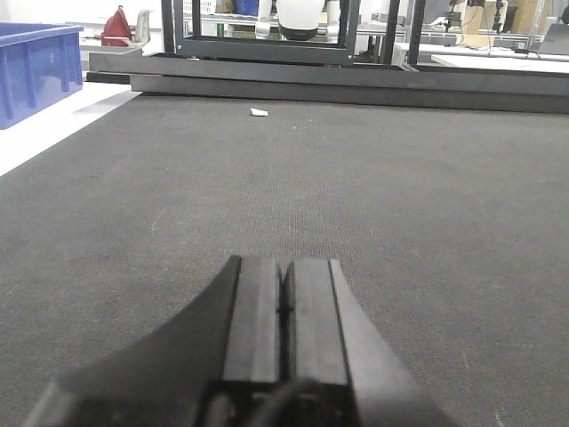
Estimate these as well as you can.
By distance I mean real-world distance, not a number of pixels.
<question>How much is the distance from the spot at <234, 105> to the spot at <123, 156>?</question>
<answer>37.1 cm</answer>
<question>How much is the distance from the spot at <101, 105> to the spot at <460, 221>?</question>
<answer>87.1 cm</answer>
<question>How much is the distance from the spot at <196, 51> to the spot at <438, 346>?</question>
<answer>154.3 cm</answer>
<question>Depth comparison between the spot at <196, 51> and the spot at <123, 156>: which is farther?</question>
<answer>The spot at <196, 51></answer>
